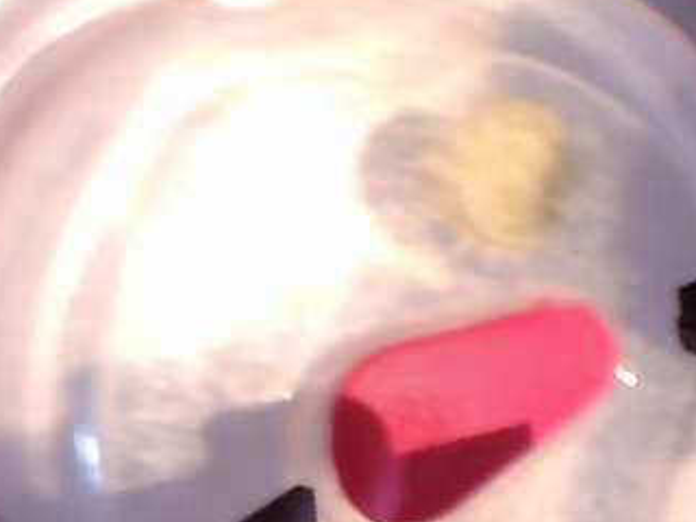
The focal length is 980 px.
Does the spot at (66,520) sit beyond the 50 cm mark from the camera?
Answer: No.
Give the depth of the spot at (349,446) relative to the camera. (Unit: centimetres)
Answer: 15.5 cm.
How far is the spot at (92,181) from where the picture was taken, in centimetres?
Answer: 19.0 cm.
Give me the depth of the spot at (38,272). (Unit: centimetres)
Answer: 18.6 cm.
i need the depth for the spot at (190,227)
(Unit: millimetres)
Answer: 201 mm.
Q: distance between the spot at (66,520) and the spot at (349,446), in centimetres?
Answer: 7.0 cm.
